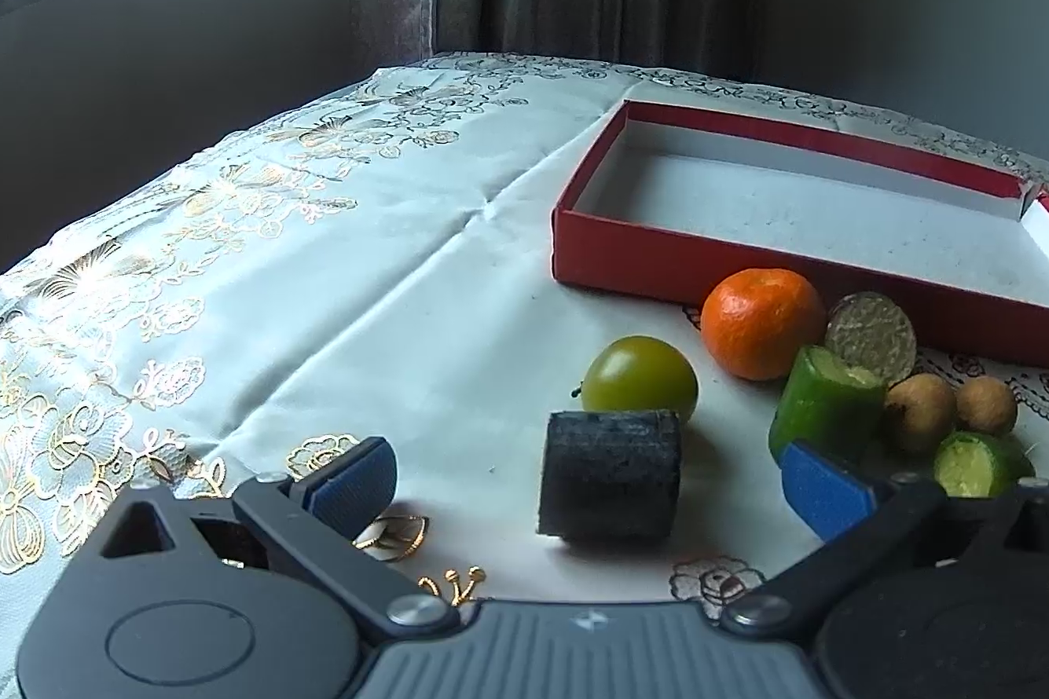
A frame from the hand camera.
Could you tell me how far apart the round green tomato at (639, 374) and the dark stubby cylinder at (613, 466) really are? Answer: 4.1 cm
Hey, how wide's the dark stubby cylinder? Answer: 3.3 cm
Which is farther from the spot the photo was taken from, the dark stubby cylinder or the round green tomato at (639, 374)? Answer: the round green tomato
